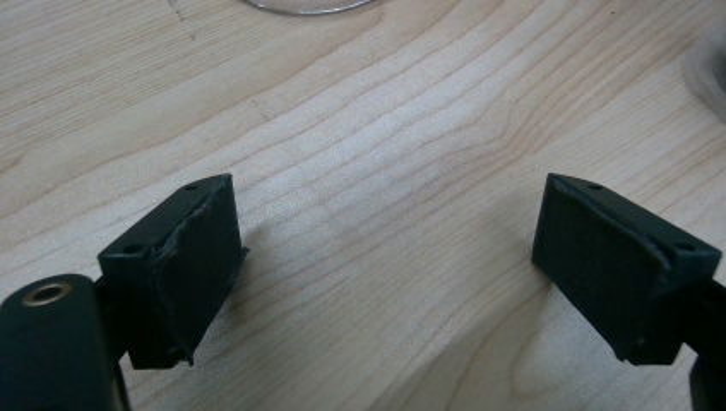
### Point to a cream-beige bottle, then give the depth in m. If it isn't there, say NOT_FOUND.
NOT_FOUND

### Locate a light wooden table and estimate the distance from the camera (m). If it isn't there, say NOT_FOUND.
368,129, 0.118 metres

